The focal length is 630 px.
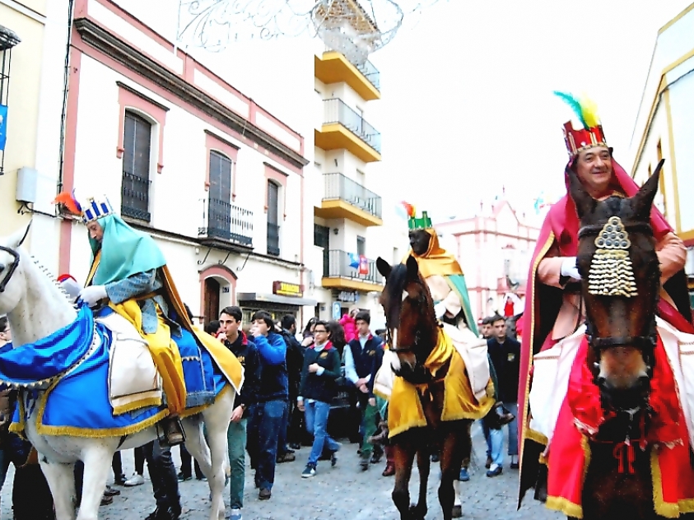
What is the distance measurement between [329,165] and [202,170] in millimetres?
10209

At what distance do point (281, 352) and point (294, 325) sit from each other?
4.29m

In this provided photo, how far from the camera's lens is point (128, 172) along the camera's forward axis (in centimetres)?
1432

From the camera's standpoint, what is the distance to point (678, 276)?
3.61 m

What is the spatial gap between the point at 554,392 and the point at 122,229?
3.72m

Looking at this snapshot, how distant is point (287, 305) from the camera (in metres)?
20.5

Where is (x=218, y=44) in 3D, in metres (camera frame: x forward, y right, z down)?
(9.24, -1.89, -3.18)

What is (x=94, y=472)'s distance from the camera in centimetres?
430

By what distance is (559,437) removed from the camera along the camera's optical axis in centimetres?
300

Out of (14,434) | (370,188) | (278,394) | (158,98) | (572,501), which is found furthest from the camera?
(370,188)

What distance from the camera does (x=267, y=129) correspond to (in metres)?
19.9

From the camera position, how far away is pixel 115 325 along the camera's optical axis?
15.9ft

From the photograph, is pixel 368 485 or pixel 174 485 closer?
pixel 174 485

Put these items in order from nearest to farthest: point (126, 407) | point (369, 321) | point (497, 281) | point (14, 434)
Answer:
1. point (126, 407)
2. point (14, 434)
3. point (369, 321)
4. point (497, 281)

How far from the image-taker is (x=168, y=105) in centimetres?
1549

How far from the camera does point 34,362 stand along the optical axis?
3.96m

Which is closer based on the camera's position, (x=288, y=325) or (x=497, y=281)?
(x=288, y=325)

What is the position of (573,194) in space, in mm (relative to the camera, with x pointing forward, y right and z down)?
(2946, 1041, -301)

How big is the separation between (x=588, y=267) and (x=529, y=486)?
152 cm

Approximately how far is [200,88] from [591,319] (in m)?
15.5

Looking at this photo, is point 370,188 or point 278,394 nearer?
point 278,394

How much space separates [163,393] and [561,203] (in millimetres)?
3329

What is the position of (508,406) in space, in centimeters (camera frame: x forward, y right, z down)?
(951, 240, 218)
